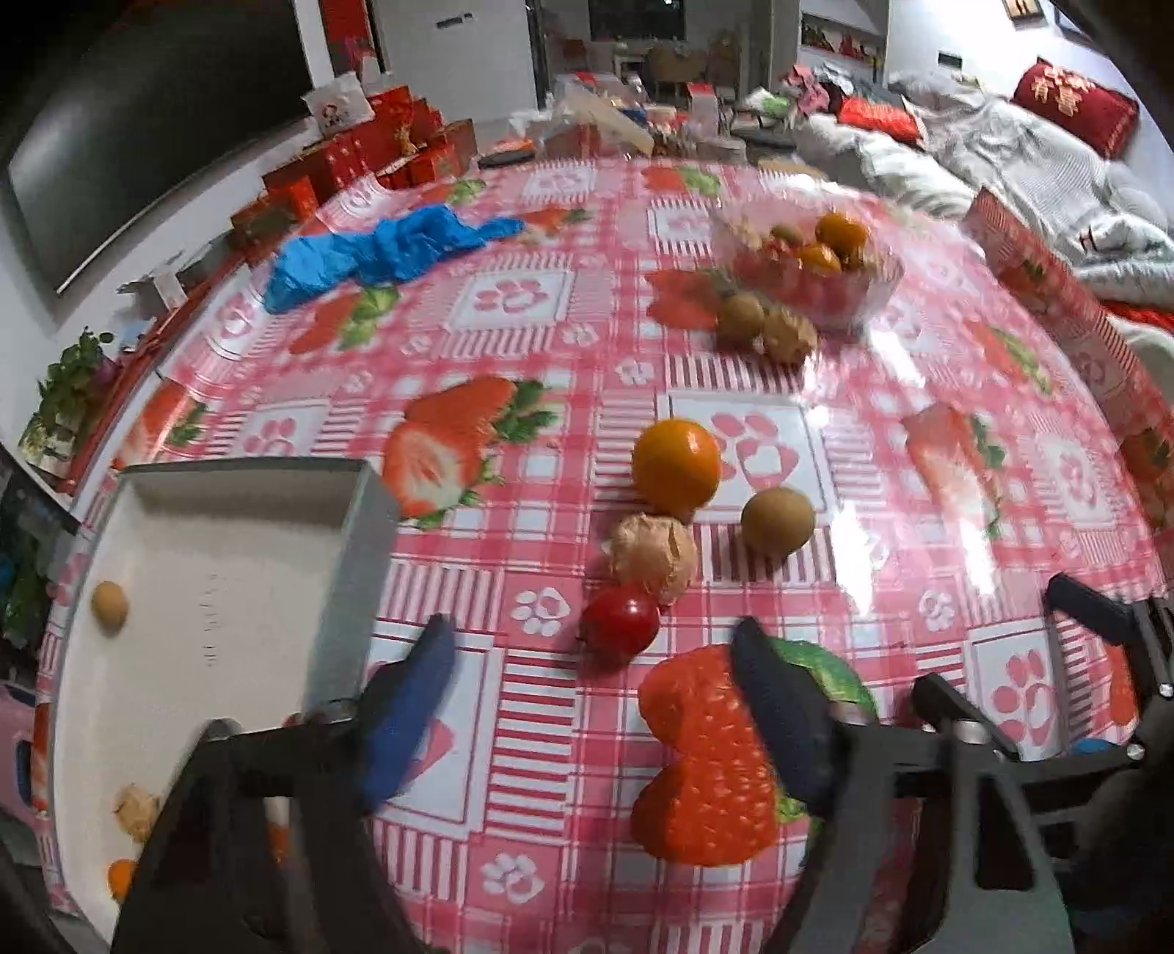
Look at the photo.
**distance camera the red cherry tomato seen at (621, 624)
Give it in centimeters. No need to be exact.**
13 centimeters.

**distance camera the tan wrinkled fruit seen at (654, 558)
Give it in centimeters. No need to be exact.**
14 centimeters.

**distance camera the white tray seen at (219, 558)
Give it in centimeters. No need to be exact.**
17 centimeters.

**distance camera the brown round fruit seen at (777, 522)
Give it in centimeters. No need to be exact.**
15 centimeters.

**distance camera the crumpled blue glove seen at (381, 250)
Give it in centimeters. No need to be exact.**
30 centimeters.

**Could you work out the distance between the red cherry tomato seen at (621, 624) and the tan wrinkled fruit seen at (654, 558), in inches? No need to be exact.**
1 inch.

